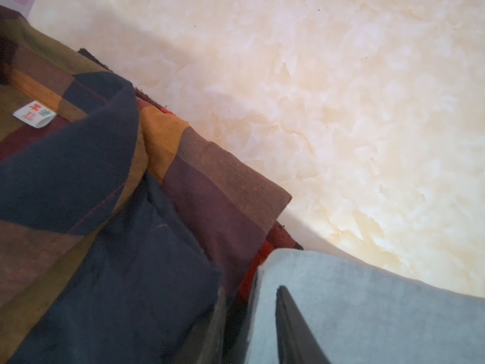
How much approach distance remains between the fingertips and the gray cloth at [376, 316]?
Approx. 3.3 cm.

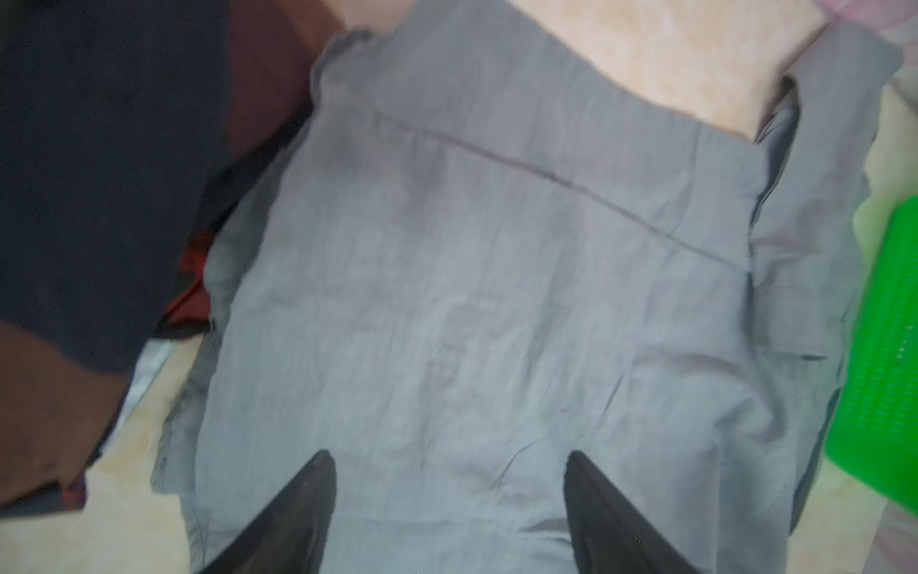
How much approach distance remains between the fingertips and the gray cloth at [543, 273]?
Approx. 15.4 cm.

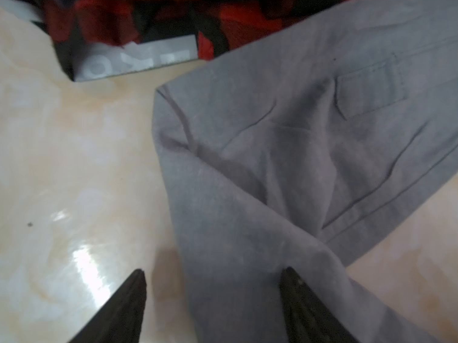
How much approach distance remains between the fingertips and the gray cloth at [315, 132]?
Approx. 4.5 cm.

